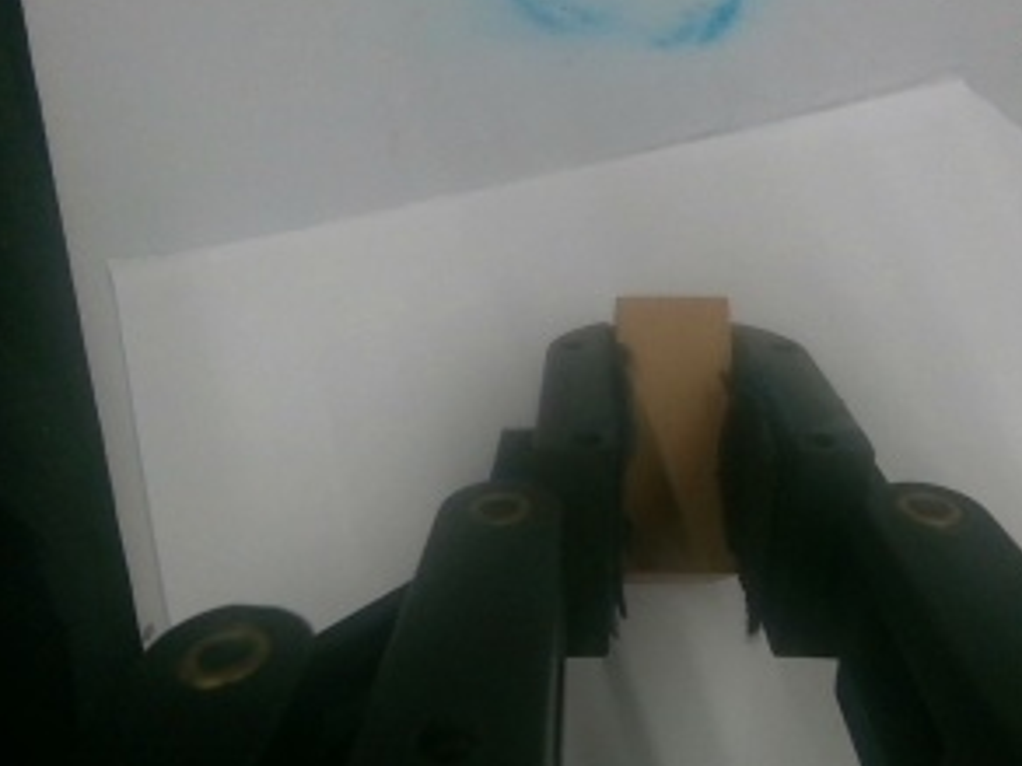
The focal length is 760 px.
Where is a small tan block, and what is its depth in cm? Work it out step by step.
Location: (673, 410)
Edge pixels: (673, 299), (673, 571)
Size in the image = 571 - 299 = 272 px
Physical size ≈ 3.5 cm
Depth = focal length * physical size / size in the image = 760 * 3.5 / 272 = 9.8 cm
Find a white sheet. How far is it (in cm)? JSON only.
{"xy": [397, 351], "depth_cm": 11.7}
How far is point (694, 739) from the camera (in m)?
0.103
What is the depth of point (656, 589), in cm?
9.4
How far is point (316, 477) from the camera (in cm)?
10.9
